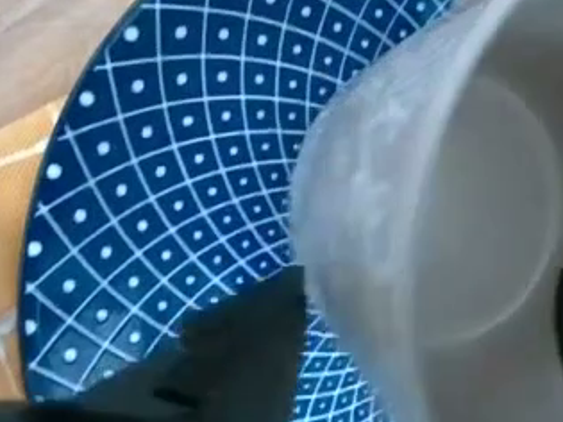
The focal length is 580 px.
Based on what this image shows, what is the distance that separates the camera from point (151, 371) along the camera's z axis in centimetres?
6.9

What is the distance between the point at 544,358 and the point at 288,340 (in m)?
0.076

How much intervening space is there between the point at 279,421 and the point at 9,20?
11.2 centimetres

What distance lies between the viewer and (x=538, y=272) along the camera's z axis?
0.151m

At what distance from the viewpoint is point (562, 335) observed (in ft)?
0.303

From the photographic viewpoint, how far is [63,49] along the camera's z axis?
5.84 inches

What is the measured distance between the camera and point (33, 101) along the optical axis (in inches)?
5.89

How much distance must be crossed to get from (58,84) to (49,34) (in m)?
0.012

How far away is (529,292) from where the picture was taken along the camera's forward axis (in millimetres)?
150

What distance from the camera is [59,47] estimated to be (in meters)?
0.148

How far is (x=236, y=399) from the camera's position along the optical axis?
0.072 m

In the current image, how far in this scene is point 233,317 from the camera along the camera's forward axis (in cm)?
8.3

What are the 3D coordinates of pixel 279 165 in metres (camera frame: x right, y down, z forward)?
(0.000, -0.012, 0.157)

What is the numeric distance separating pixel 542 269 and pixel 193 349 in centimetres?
11.3

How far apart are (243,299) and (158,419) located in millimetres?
38

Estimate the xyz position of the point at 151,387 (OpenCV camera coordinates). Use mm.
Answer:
(-14, 19, 64)

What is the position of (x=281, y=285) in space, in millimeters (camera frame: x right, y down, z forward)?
(0, 12, 96)
